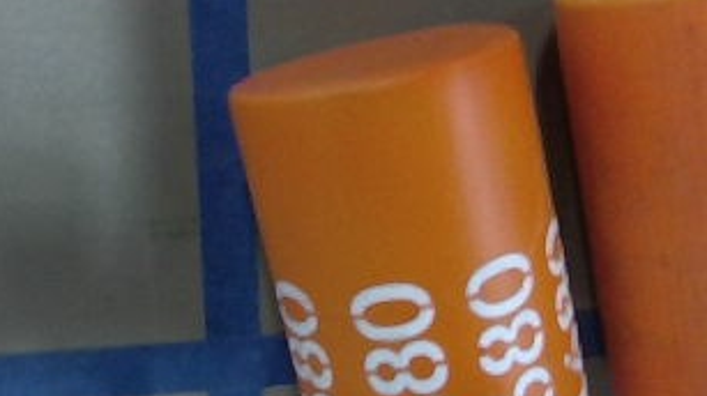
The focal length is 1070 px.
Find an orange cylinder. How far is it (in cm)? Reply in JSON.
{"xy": [394, 160], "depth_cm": 15.0}
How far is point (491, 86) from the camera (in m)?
0.155
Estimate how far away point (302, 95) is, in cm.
15.0
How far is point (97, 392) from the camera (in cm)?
19.3
